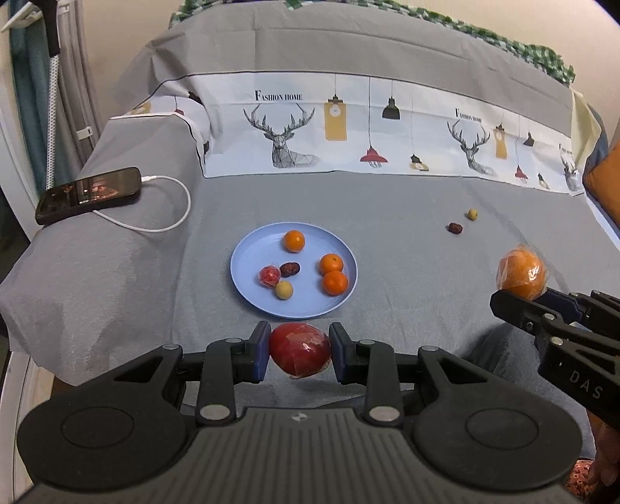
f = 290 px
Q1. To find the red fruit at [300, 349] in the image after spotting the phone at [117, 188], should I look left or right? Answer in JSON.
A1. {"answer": "right"}

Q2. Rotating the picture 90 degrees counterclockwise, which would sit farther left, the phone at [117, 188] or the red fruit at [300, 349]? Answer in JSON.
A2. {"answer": "the phone"}

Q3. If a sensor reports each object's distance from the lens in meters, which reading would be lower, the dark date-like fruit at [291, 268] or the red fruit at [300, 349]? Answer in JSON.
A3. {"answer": "the red fruit"}

